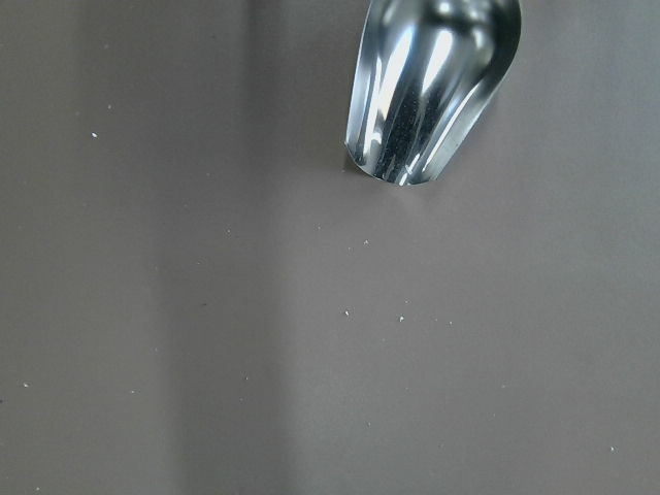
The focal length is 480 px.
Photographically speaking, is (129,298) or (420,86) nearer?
(420,86)

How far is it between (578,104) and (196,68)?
0.897 feet

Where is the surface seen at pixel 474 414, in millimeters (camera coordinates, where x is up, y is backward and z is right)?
(-128, -363, 109)

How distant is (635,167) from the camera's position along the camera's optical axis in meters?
0.34

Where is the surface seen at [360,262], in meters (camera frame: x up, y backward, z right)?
(-0.012, -0.354, 0.022)

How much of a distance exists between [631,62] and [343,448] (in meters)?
0.35

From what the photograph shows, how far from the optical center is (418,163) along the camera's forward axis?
335 millimetres

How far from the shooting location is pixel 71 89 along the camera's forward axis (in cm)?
34.6

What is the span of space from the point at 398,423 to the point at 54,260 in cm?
28.9

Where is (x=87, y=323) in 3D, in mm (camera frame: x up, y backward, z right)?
(-59, -363, -186)

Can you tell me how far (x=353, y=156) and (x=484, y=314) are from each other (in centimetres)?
15.2

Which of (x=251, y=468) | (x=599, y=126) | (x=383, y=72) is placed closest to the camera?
(x=383, y=72)

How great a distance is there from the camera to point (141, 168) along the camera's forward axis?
35.1 cm

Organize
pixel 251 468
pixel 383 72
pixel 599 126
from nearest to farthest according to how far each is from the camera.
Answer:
pixel 383 72 < pixel 599 126 < pixel 251 468

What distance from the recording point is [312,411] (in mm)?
366

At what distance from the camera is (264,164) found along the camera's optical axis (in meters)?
0.35

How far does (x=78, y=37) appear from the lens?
0.34m

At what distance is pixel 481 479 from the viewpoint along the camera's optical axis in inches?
14.46

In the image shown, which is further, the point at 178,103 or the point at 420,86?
the point at 178,103

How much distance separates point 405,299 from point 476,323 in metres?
0.06

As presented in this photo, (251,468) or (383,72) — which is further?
(251,468)

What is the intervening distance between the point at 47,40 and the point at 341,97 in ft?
0.71

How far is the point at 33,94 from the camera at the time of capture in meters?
0.35
